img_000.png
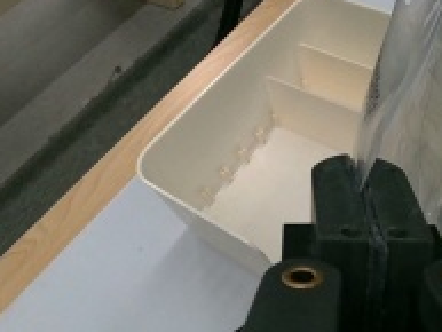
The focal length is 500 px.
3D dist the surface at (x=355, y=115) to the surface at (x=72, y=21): 1.71 meters
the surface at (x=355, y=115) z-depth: 0.38 meters
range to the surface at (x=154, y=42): 1.68 meters
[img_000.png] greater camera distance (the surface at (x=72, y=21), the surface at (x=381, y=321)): The surface at (x=72, y=21)
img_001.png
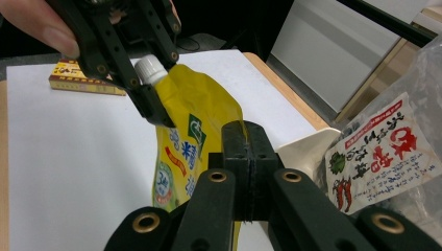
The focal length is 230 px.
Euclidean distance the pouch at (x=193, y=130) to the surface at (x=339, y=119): 1.58 meters
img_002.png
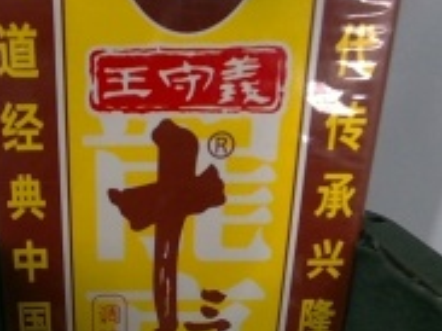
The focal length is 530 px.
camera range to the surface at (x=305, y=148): 0.08 meters
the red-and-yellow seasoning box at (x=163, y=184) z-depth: 0.08 meters
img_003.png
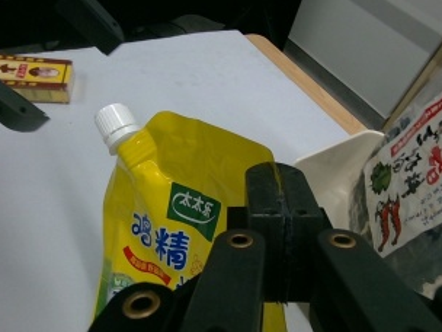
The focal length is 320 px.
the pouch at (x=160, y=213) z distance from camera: 0.16 meters
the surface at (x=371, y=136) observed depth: 0.32 meters
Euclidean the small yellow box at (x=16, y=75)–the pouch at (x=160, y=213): 0.34 meters
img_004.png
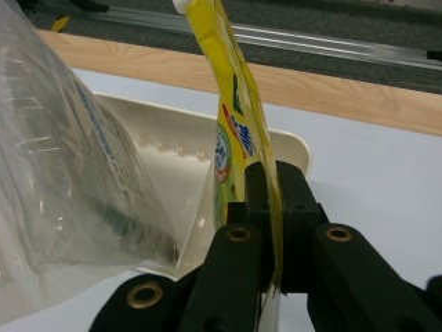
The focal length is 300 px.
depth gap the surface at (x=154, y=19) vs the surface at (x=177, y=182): 0.94 meters
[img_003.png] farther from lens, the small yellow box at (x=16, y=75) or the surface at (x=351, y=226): The small yellow box at (x=16, y=75)
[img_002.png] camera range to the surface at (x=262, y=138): 0.08 meters
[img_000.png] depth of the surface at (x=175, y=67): 1.57 meters
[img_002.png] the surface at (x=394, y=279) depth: 0.08 meters
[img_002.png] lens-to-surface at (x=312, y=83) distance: 0.08 meters
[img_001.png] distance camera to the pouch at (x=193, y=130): 0.16 meters
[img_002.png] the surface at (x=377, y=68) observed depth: 0.08 meters
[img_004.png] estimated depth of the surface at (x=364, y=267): 0.06 meters
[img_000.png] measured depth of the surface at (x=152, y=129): 0.55 meters
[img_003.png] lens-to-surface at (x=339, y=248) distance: 0.07 meters
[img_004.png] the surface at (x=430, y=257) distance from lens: 0.29 meters
